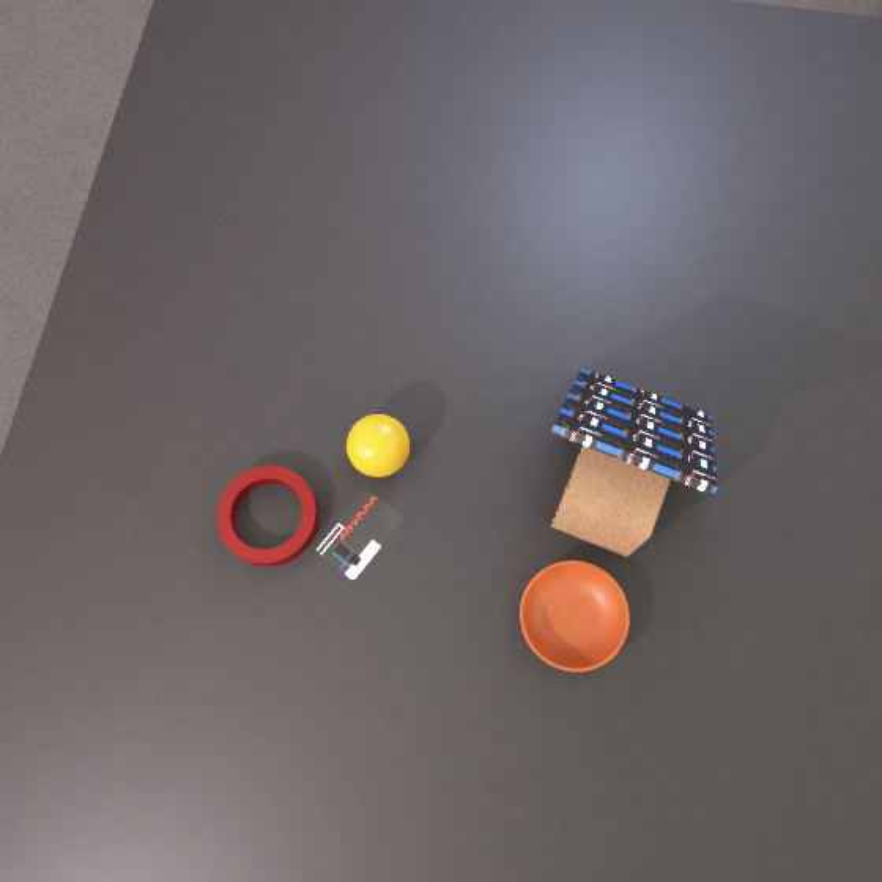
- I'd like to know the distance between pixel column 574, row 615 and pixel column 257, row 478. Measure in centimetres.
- 36.1 centimeters.
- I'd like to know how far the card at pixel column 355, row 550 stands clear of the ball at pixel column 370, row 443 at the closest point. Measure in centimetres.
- 1.9 centimeters.
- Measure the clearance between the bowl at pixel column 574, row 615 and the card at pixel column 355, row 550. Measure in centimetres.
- 15.1 centimeters.
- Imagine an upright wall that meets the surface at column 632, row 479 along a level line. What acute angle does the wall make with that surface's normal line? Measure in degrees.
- 0°.
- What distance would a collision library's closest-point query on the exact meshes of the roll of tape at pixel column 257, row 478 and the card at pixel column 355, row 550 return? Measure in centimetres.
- 0.7 centimeters.
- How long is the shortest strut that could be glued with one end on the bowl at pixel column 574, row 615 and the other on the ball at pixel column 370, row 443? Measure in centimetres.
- 17.9 centimeters.
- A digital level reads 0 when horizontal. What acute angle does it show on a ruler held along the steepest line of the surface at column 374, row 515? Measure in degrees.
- 0°.
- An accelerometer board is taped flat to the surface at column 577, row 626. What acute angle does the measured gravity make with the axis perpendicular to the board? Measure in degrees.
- 0°.
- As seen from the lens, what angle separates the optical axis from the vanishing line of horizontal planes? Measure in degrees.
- 73°.
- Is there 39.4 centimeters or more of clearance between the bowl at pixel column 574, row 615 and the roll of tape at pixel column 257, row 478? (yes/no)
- No.
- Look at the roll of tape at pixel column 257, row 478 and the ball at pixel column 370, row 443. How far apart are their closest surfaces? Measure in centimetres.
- 5.2 centimeters.
